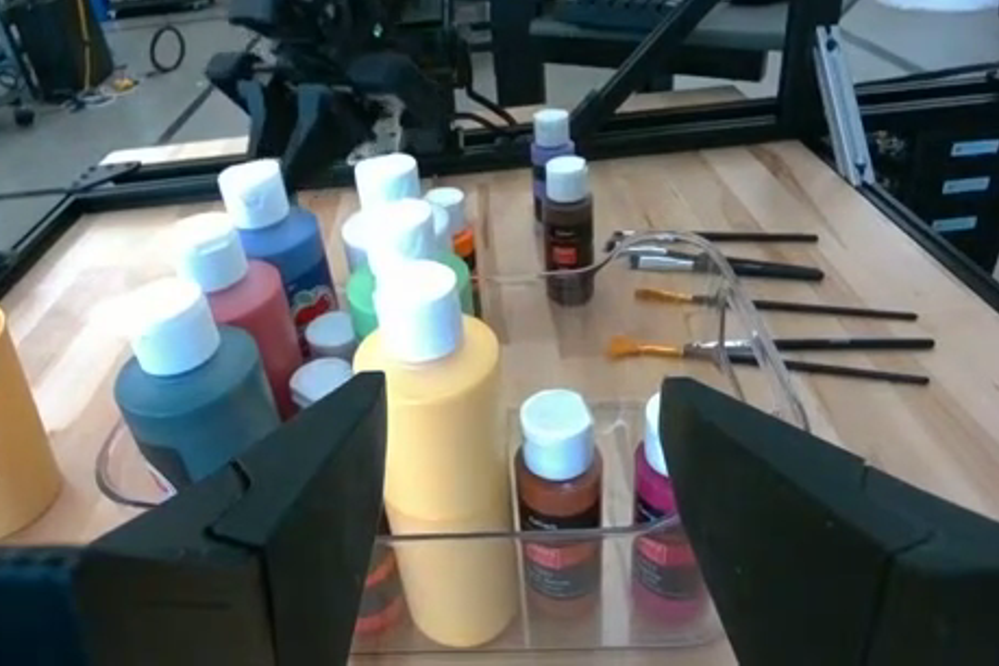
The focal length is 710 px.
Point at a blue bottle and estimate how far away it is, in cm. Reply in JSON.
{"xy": [277, 227], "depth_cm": 31.8}
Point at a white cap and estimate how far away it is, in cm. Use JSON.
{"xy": [553, 416], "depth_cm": 25.6}
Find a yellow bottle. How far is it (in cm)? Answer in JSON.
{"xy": [434, 347], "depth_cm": 22.1}
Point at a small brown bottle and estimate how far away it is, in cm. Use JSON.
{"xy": [569, 210], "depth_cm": 45.6}
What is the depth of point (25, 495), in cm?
36.8
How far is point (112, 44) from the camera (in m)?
4.874
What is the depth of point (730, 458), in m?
0.084
